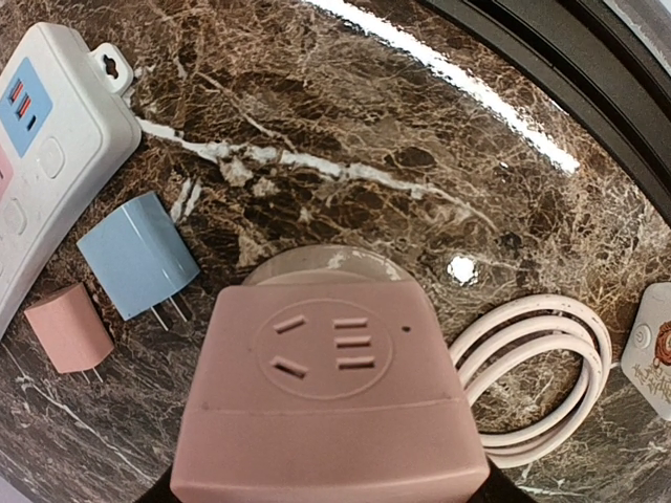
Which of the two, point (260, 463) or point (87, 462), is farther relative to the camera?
point (87, 462)

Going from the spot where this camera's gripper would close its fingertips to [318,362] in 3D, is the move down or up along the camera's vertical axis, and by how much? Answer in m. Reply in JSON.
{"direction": "up", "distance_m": 0.031}

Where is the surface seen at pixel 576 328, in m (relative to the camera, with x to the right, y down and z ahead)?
(0.121, 0.037, 0.143)

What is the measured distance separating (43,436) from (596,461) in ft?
1.561

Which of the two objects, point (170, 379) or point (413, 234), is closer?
point (413, 234)

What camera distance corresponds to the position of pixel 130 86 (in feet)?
0.435

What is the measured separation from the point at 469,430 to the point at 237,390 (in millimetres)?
46

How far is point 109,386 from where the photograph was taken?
0.194 meters

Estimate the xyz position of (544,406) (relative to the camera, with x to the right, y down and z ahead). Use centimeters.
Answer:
(12.6, 8.9, 16.9)

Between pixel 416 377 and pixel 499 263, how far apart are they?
0.317 ft

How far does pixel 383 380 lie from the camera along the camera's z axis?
0.226ft

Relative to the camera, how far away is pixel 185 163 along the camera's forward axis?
0.469 feet

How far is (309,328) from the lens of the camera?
3.24 inches

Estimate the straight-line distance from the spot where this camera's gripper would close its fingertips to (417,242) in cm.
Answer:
8.6

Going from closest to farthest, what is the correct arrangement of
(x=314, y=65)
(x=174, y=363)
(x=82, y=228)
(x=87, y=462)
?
(x=314, y=65) → (x=82, y=228) → (x=174, y=363) → (x=87, y=462)

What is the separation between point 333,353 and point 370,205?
79 millimetres

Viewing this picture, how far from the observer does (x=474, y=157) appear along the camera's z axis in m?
0.131

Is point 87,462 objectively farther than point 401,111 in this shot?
Yes

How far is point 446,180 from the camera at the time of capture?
0.136 metres

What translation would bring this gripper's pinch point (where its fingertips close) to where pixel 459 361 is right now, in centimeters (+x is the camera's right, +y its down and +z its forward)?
(6.1, -0.2, 6.7)

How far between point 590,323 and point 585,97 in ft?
0.351

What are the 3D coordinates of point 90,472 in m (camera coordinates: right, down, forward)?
(-0.221, 0.205, 0.243)

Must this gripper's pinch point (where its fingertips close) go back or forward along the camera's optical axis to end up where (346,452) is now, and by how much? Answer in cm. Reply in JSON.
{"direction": "back", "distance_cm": 3.6}

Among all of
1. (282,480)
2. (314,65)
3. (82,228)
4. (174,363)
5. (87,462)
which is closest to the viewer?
(282,480)

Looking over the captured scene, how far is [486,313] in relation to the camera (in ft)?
0.495

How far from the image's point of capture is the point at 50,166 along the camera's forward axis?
0.117 metres

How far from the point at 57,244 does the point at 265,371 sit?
0.156m
